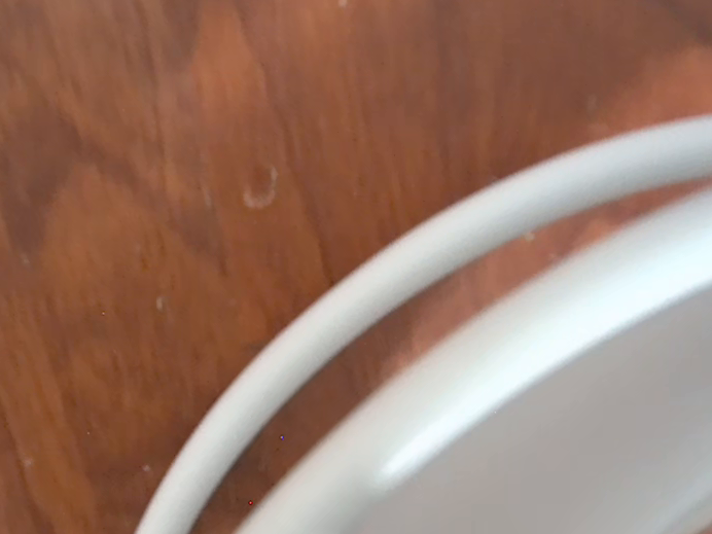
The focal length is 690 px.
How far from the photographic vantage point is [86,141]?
0.08 meters

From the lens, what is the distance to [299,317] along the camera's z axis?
0.10 metres

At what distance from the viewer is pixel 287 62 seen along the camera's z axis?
91 mm

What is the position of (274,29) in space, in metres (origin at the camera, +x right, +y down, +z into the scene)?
(-0.011, -0.026, 0.090)

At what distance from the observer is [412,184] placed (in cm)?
9.9

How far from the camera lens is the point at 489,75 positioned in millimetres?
101

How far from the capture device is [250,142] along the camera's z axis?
0.297 ft

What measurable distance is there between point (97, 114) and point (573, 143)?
0.06m

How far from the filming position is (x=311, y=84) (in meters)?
0.09

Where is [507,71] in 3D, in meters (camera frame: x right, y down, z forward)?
(0.018, -0.022, 0.102)

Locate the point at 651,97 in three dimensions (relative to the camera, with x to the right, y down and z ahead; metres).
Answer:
(0.038, -0.020, 0.110)

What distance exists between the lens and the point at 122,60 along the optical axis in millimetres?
84

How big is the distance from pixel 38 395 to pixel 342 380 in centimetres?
4.2

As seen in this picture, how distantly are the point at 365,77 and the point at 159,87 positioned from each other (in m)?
0.03

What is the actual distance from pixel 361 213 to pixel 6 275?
0.152ft

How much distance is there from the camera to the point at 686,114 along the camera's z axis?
0.11m
